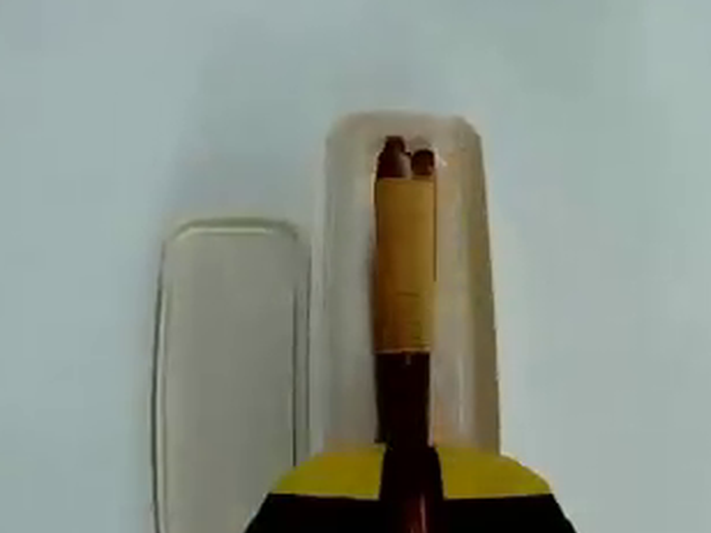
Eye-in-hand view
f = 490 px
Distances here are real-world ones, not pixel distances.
### Distance, pixel (x=331, y=31) to pixel (x=118, y=448)?
19.0 cm.

### What depth would a depth sensor at the camera report for pixel (x=121, y=331)?
16.4 cm.

### Work out how far pixel (x=118, y=448) is from the camera's viewpoint.
15.3 cm.

